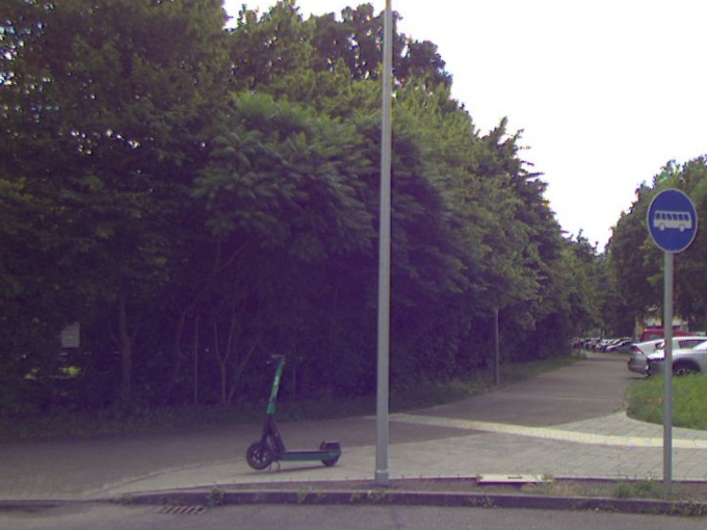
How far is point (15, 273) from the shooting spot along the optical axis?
15.8 m

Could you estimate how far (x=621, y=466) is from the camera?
1123cm

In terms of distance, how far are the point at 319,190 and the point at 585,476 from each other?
672 cm

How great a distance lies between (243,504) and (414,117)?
989 centimetres

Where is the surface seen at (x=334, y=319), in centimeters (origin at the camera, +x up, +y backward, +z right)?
(-99, -1945, -36)

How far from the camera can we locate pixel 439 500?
9822mm

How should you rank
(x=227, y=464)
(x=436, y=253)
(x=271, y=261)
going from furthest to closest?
(x=436, y=253), (x=271, y=261), (x=227, y=464)

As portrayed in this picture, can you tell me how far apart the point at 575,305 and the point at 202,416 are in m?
34.3

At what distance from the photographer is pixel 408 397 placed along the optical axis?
1942 cm

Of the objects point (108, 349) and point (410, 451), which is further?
point (108, 349)

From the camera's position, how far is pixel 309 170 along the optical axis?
51.3 feet

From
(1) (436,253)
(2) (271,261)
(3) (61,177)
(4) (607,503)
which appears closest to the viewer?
(4) (607,503)

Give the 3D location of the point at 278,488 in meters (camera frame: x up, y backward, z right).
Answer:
(-2.14, -10.10, -0.74)

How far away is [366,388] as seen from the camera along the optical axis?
21007mm

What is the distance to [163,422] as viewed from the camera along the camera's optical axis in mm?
15954

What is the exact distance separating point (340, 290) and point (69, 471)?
8652mm

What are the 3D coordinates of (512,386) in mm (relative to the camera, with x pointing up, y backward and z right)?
(-2784, -24394, 3774)

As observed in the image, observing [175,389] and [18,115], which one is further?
[175,389]

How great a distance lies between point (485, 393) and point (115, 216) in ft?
29.8

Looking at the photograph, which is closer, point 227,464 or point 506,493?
point 506,493

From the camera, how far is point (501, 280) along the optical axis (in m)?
19.9

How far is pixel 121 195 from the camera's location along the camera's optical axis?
15541 millimetres

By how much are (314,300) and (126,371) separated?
3.96 meters
